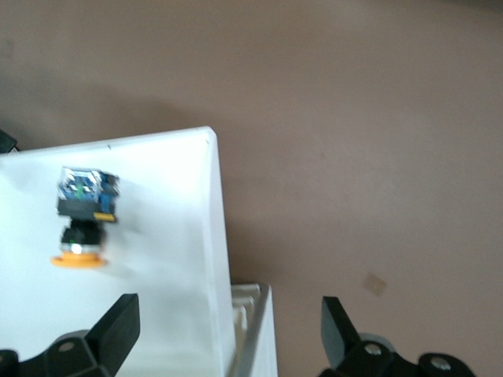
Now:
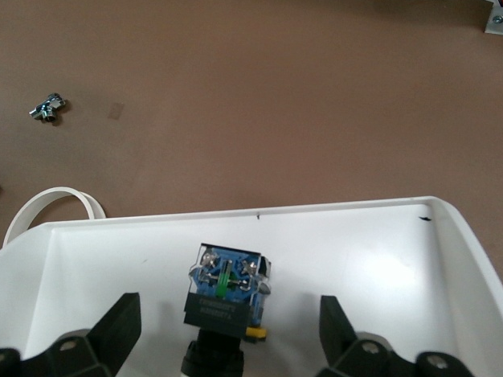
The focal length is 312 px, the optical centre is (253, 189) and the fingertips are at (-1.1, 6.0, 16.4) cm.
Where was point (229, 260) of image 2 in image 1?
[82, 176]
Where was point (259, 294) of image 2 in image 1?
[106, 195]
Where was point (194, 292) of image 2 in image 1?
[61, 197]
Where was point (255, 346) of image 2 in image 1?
[113, 225]
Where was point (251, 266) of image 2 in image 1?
[96, 179]
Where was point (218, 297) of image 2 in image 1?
[77, 199]
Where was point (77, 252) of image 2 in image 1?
out of view
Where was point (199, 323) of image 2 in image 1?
[68, 214]
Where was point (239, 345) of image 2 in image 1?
[97, 225]
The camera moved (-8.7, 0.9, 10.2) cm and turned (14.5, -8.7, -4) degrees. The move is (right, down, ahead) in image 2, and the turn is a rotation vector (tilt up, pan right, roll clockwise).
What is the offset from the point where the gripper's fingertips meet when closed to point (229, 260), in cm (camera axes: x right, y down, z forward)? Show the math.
Match in image 1: (82, 176)
Lens distortion: small
With the camera's turn undone = (82, 176) rotated by (-14.5, 8.7, 4) degrees = (136, 244)
Shift in x = 136 - 229 = -93 px
Pixels from centre = 136 - 253 = -117 px
Depth = (focal length · move right - pixels from centre · move ahead) / shift = (312 · (-8.7) - (-117) · 10.2) / (-93) = (-2714.4 - (-1193.4)) / (-93) = -1521 / (-93) = 16.4 cm
Right of the camera = (x - centre x) · depth / focal length = (229 - 253) · 16.4 / 312 = -1.3 cm
Down from the camera = (y - centre y) · depth / focal length = (260 - 189) · 16.4 / 312 = 3.7 cm
From the fingertips = (right, down, depth) - fingertips = (-1.3, 3.7, 16.4) - (-1.1, 6.0, 16.4) = (-0.2, -2.3, 0.0) cm
Would the fingertips close on that exact spot? no
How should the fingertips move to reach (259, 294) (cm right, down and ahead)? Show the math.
Match in image 1: (106, 195)
Lens distortion: small
With the camera's turn undone = (106, 195) rotated by (-14.5, 8.7, 4) degrees = (154, 265)
Shift in x = 154 - 259 = -105 px
Pixels from centre = 154 - 253 = -99 px
Depth = (focal length · move right - pixels from centre · move ahead) / shift = (312 · (-8.7) - (-99) · 10.2) / (-105) = (-2714.4 - (-1009.8)) / (-105) = -1704.6 / (-105) = 16.2 cm
Right of the camera = (x - centre x) · depth / focal length = (259 - 253) · 16.2 / 312 = 0.3 cm
Down from the camera = (y - centre y) · depth / focal length = (294 - 189) · 16.2 / 312 = 5.5 cm
From the fingertips = (right, down, depth) - fingertips = (0.3, 5.5, 16.2) - (-1.1, 6.0, 16.4) = (1.4, -0.5, -0.2) cm
Would the fingertips close on that exact spot? yes
